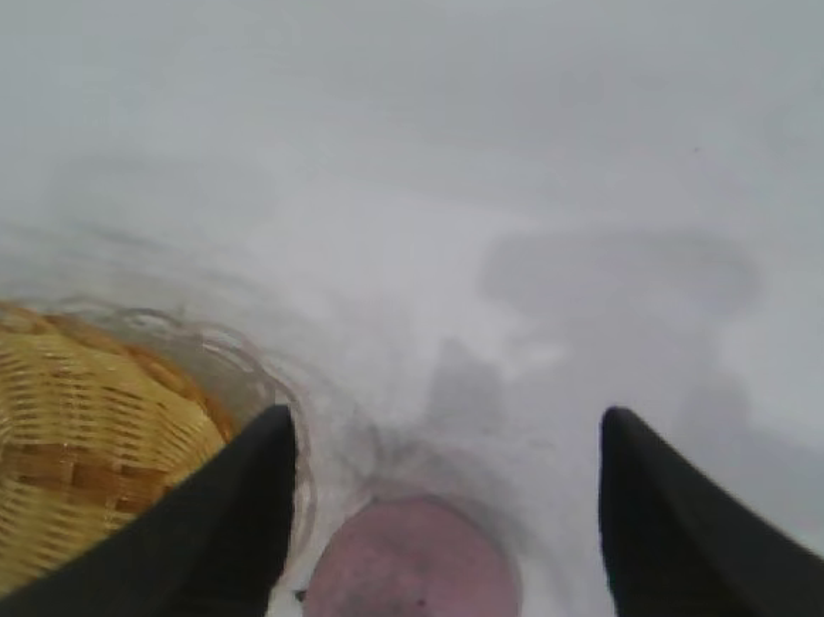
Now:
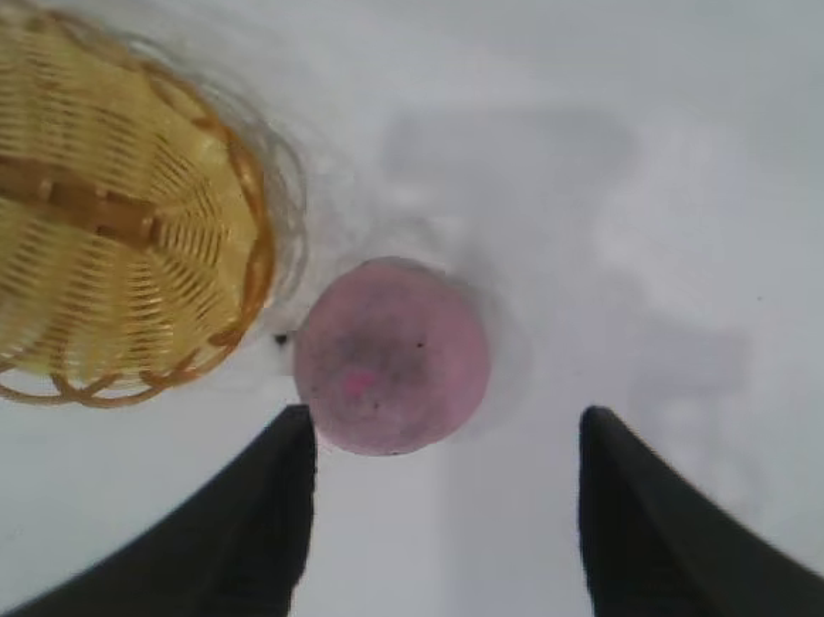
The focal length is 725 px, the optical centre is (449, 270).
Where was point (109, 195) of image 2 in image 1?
[124, 468]
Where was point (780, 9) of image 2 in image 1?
[748, 174]
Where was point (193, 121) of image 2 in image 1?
[180, 393]
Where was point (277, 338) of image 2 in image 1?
[297, 595]
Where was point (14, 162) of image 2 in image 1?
[40, 449]
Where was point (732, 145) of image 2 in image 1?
[733, 318]
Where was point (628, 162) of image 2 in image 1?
[626, 352]
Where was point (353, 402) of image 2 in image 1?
out of view
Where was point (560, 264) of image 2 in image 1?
[577, 473]
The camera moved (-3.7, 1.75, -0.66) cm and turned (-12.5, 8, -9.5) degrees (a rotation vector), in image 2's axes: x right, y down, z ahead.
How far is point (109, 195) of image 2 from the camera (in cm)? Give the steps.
Match in image 1: (124, 468)
Lens distortion: small
Corrected for the turn = (124, 468) rotated by (12.5, -8, 9.5) degrees = (-12, 247)
Shift in x = -12 - 109 = -121 px
Pixels from centre = -12 - 449 = -461 px
Depth = (focal length * move right - pixels from centre * move ahead) / shift = (725 * (-3.7) - (-461) * (-0.66)) / (-121) = (-2682.5 - 304.26) / (-121) = -2986.76 / (-121) = 24.7 cm
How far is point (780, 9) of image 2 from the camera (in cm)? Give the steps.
Match in image 1: (748, 174)
Lens distortion: small
Corrected for the turn = (748, 174) rotated by (12.5, -8, 9.5) degrees = (671, 59)
Shift in x = 671 - 780 = -109 px
Pixels from centre = 671 - 449 = 222 px
Depth = (focal length * move right - pixels from centre * move ahead) / shift = (725 * (-3.7) - 222 * (-0.66)) / (-109) = (-2682.5 - (-146.52)) / (-109) = -2535.98 / (-109) = 23.3 cm
